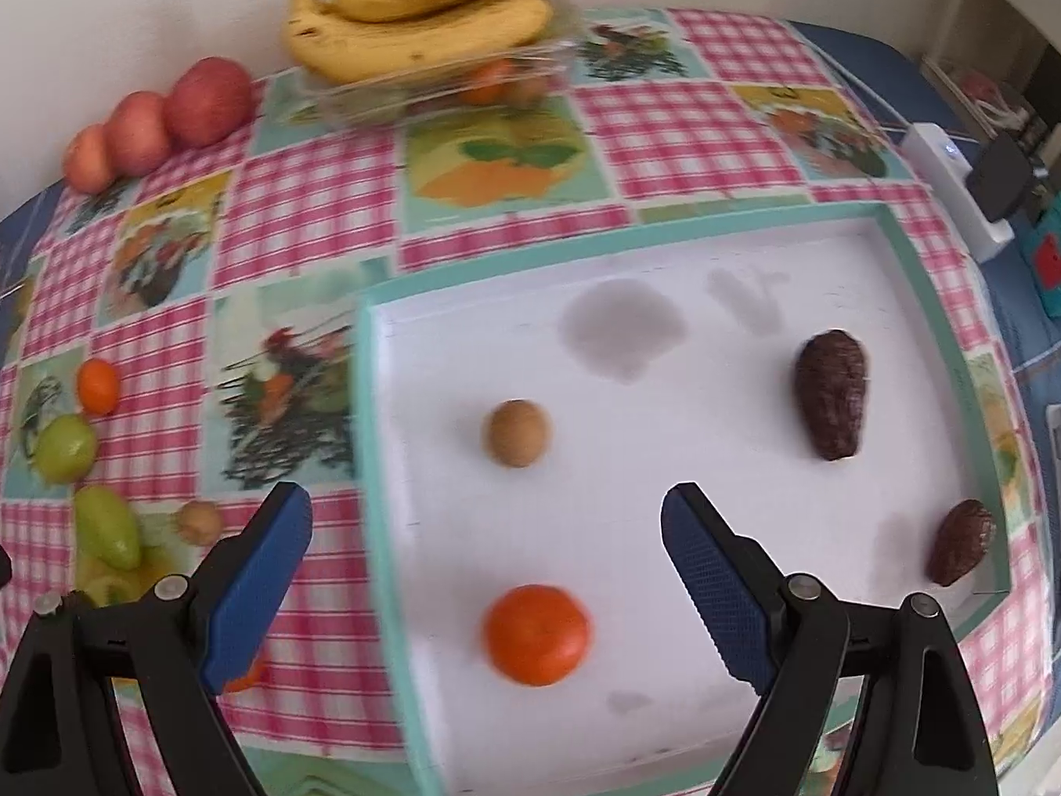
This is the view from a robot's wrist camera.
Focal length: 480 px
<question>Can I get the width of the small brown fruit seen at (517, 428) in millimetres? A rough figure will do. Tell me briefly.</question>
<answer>Looks like 25 mm.</answer>
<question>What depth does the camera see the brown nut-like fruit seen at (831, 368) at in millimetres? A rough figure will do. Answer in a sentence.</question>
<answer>I'd say 160 mm.</answer>
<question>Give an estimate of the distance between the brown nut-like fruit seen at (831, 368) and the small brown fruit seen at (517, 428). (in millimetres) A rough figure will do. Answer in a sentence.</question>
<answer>It's about 134 mm.</answer>
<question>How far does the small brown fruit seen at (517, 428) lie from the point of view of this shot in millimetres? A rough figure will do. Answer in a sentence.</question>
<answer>It's about 180 mm away.</answer>
